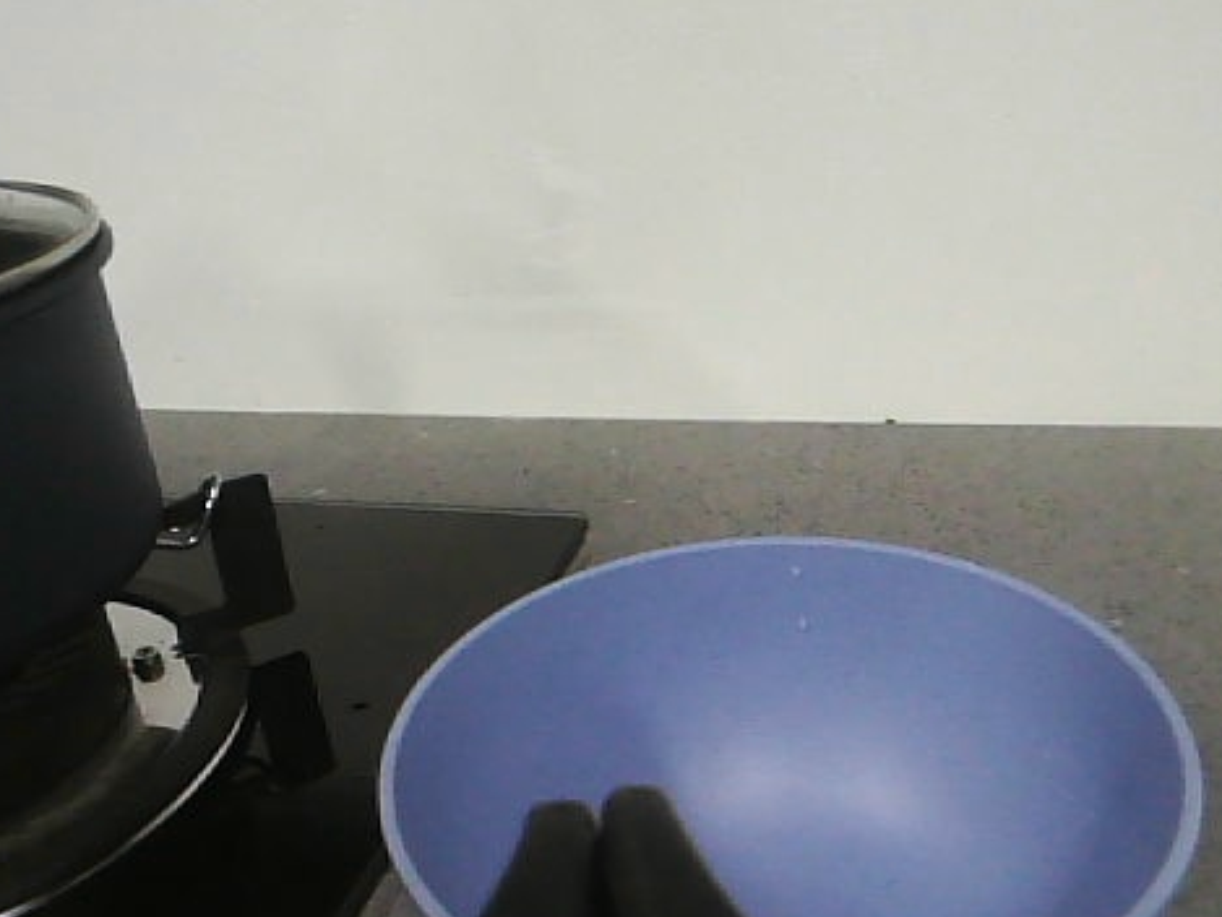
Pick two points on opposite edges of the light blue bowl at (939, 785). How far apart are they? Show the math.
Actual span ≈ 14.6 cm
Edge pixels: (448, 654), (1159, 915)
Apparent span = sqrt((1159 - 448)^2 + (915 - 654)^2) = 757 px
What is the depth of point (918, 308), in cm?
51.0
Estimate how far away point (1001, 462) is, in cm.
49.5
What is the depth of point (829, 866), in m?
0.29
